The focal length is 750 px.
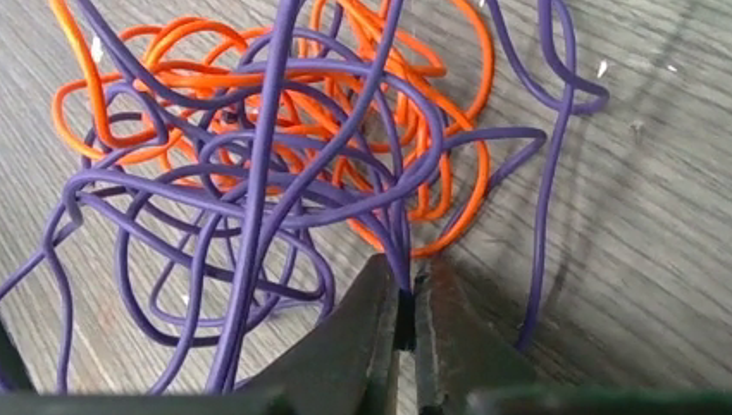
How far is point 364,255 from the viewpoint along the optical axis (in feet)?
0.550

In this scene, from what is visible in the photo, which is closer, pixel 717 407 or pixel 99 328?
pixel 717 407

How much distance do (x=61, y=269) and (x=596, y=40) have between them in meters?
0.191

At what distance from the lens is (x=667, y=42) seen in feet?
0.422

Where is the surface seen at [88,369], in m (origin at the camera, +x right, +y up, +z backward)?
(-0.084, -0.049, -0.236)

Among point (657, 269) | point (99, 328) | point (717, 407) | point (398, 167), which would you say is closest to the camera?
point (717, 407)

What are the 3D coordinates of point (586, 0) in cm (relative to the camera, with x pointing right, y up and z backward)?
(4.3, 4.0, -14.1)

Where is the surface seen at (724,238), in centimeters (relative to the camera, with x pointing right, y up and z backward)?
(5.8, -0.5, -11.6)

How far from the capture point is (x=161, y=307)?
0.215m

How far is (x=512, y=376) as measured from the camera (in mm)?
87

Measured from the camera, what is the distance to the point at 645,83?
0.427 ft

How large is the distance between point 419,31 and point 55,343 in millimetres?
164

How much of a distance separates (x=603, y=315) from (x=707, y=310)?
0.058 ft

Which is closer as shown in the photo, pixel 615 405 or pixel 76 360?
pixel 615 405

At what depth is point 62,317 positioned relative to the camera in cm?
24.9

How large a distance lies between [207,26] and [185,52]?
0.043 metres

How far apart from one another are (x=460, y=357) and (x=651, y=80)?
0.224 ft

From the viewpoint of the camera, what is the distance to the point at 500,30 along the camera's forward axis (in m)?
0.151

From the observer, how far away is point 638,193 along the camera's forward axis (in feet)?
0.419

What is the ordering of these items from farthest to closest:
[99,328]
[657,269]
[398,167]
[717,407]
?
[99,328]
[398,167]
[657,269]
[717,407]

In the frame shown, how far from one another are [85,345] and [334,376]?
17.6 centimetres

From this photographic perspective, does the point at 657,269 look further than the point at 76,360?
No

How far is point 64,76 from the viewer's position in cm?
28.6
